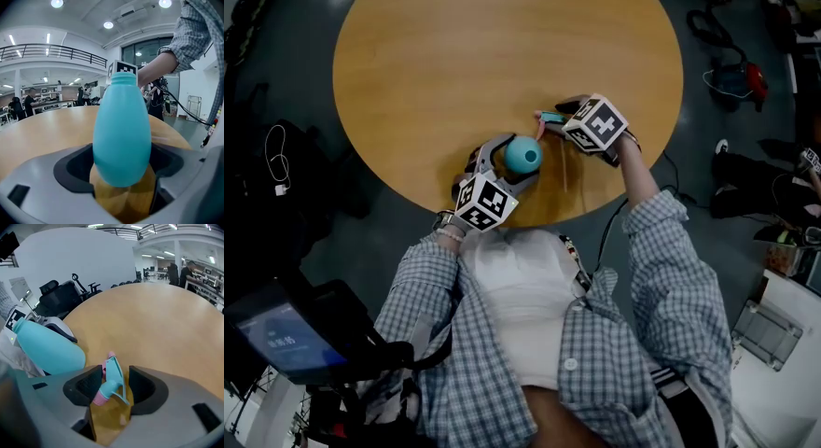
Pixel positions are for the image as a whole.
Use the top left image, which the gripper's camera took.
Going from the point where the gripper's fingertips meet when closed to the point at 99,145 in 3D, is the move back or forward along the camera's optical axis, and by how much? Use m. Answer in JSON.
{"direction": "back", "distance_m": 0.033}

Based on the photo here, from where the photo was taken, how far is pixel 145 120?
7.4 centimetres

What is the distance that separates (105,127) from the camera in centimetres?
7.4

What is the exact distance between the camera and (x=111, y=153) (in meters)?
0.069

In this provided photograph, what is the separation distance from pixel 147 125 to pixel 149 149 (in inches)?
1.33

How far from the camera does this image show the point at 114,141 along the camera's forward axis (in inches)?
2.69

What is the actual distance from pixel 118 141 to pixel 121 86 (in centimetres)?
6.3

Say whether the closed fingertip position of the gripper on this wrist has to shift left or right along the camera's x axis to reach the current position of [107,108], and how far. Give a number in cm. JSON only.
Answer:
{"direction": "left", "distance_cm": 2.6}

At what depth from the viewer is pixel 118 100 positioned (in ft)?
0.244

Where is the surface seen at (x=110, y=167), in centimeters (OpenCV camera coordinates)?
(-0.3, 7.1, 7.0)

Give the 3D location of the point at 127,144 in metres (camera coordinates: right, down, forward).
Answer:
(0.016, 0.035, 0.066)

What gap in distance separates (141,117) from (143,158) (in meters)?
0.055

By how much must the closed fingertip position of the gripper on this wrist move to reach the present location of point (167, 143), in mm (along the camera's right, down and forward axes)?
(143, 44, 39)

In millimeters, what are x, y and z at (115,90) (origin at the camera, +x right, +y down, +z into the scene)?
(4, -26, 78)

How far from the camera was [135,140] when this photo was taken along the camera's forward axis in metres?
0.067

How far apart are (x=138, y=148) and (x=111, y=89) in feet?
0.252

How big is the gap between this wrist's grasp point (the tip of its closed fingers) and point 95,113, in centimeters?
38.9

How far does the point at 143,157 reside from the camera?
2.72 inches

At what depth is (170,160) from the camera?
43 mm

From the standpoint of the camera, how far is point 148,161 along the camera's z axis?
0.074m

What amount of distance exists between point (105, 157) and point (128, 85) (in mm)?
92

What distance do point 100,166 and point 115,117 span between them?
7.2cm
